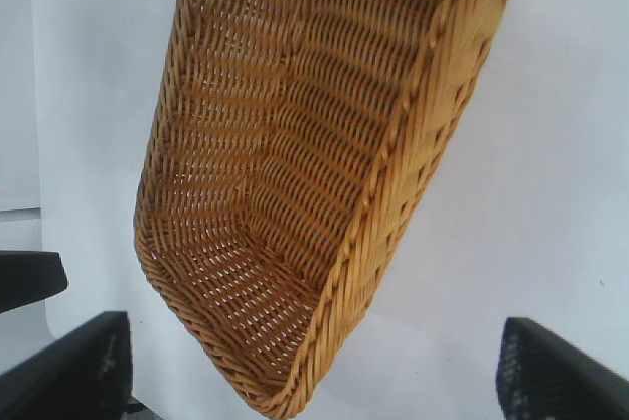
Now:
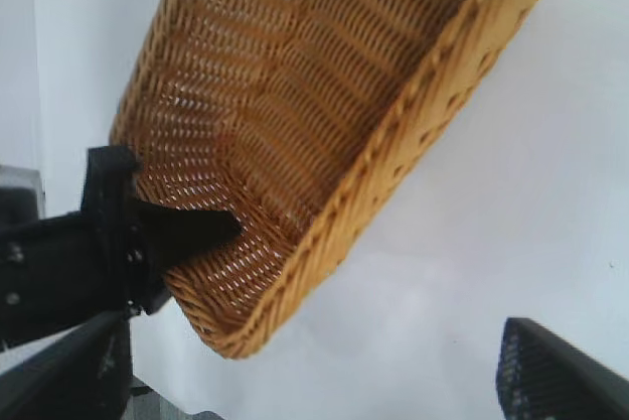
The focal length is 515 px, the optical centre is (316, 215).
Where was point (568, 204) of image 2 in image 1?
[559, 223]
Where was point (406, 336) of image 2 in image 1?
[401, 354]
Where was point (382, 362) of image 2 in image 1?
[378, 379]
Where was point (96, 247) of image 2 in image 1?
moved
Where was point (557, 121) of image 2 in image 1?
[546, 141]
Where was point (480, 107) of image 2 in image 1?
[472, 127]
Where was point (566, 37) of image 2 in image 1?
[554, 60]
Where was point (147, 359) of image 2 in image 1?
[141, 377]
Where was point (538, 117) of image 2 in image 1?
[529, 137]
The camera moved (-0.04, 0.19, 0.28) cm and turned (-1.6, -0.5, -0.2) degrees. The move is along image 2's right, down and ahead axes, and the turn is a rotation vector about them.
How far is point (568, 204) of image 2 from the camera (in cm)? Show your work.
In image 1: (559, 223)
Lens distortion: small
Without the rotation = (559, 223) rotated by (1.6, 0.5, 0.2) degrees = (564, 209)
Disparity in y = 209 - 204 = 5 px, too small to triangulate
Depth by eye ≈ 24.8 cm
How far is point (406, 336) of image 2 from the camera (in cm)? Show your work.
In image 1: (401, 354)
Lens distortion: small
Without the rotation = (401, 354) rotated by (1.6, 0.5, 0.2) degrees = (405, 339)
Disparity in y = 339 - 336 = 3 px, too small to triangulate
Depth by eye ≈ 31.4 cm
